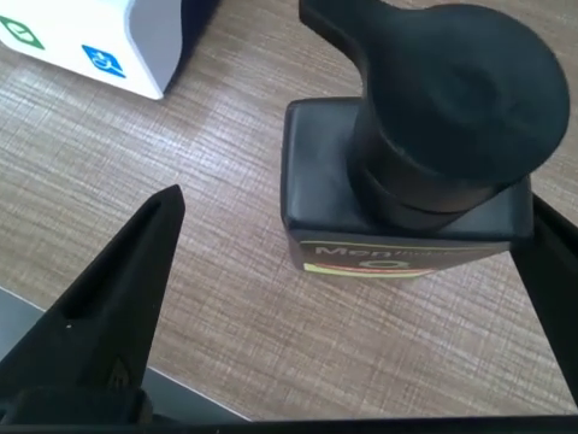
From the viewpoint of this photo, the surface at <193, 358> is 0.17 meters away.
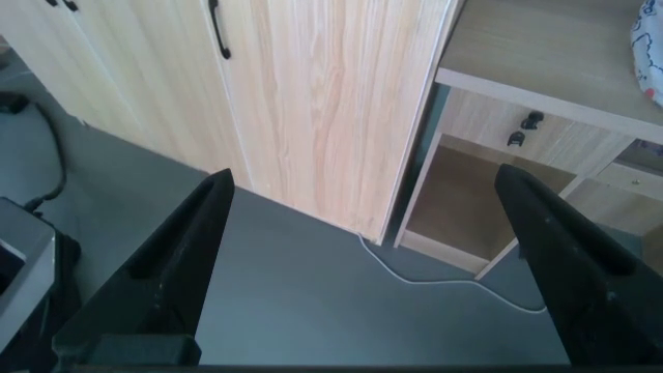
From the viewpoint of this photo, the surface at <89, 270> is 1.07 meters away.
